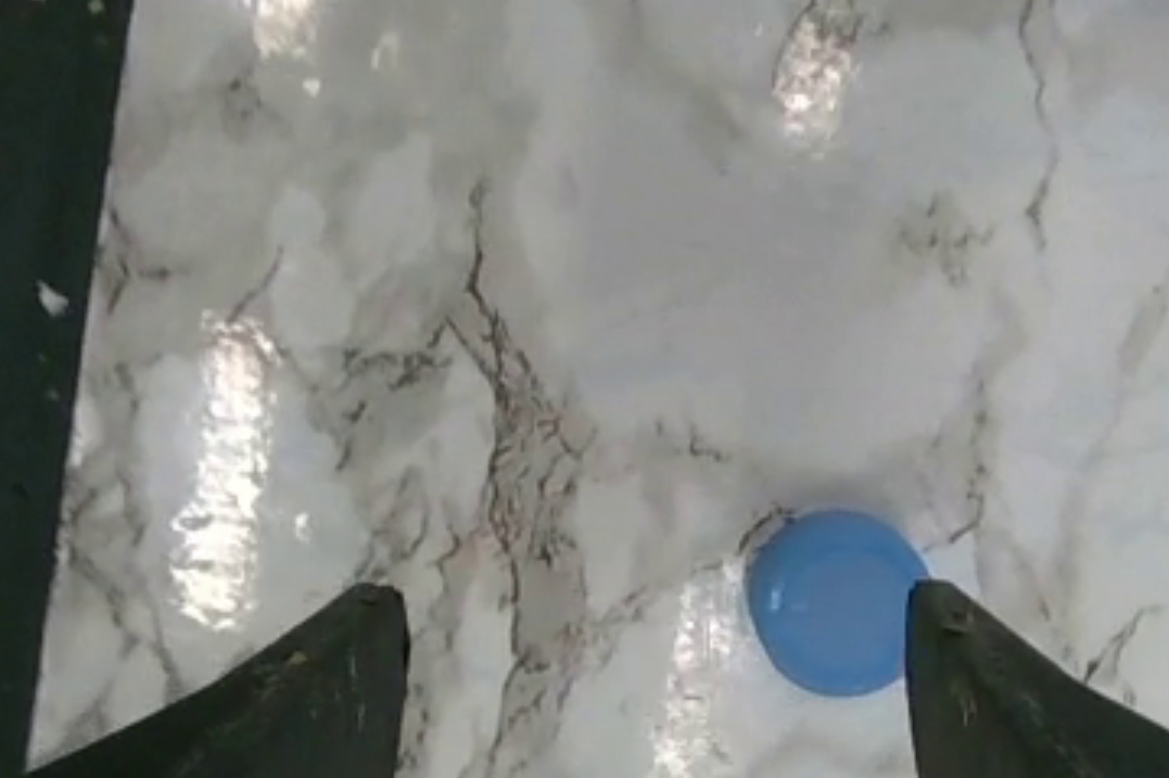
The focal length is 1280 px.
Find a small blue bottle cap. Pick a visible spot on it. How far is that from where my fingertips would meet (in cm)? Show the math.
Where the fingertips would meet: pixel (650, 615), depth ~ 14.9 cm
Small blue bottle cap: pixel (835, 577), depth ~ 22.5 cm
Forward = object depth - fingertip depth = 22.5 - 14.9 = 7.6 cm
Right of the fingertips ~ 2.9 cm
Down from the fingertips ~ 0.3 cm
Total distance = sqrt(forward**2 + right**2 + down**2) = sqrt(7.6**2 + 2.9**2 + 0.3**2) = 8.1 cm
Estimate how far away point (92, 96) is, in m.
0.213
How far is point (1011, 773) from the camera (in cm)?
9.4
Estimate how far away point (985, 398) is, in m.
0.233
